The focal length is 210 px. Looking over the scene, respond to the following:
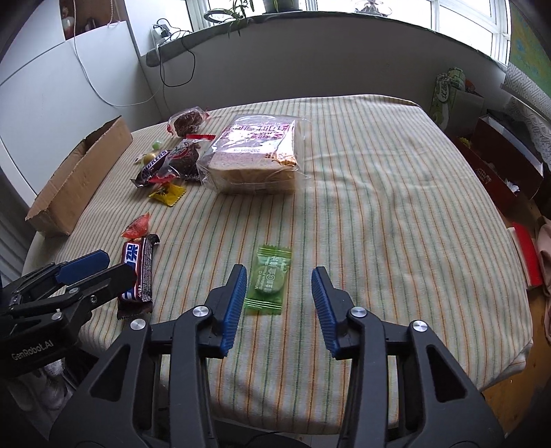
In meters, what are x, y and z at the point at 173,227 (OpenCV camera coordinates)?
(-0.098, 0.010, 0.184)

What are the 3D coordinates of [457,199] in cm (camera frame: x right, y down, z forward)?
(17.7, -1.7, 15.1)

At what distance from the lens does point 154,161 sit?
23.7cm

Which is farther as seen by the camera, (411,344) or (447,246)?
(447,246)

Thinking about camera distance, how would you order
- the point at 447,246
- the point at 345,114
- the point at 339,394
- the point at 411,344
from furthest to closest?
the point at 345,114 > the point at 447,246 > the point at 339,394 > the point at 411,344

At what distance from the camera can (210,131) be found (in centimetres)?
29.9

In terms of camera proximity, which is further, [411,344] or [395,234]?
[395,234]

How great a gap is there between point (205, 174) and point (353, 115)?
224 millimetres

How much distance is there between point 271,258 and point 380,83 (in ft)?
2.447

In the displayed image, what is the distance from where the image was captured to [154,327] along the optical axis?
0.224 feet

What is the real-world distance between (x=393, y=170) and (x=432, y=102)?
0.714 m

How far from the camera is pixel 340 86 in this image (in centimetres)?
60.7

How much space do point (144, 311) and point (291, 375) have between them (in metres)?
0.113

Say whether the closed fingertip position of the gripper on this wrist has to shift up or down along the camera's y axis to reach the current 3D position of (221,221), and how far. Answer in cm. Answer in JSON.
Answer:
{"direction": "up", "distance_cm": 3.3}

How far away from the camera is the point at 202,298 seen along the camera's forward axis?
13.8 cm

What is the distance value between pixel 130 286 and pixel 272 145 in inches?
6.23

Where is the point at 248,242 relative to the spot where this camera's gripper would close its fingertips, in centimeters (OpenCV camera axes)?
(-2.3, -1.7, 3.3)

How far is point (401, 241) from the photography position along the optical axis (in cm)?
14.2

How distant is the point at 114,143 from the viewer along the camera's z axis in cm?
29.3

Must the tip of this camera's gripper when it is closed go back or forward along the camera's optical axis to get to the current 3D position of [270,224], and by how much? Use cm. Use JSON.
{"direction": "forward", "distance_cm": 4.1}

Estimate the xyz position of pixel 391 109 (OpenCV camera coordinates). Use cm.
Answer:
(18.5, -17.4, 27.3)

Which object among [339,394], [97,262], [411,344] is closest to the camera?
[411,344]

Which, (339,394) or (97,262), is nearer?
(339,394)

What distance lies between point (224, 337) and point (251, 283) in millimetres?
72

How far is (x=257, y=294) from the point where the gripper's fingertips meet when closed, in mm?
21

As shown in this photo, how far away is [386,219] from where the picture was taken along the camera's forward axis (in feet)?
0.509

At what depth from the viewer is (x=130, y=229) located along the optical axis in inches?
6.30
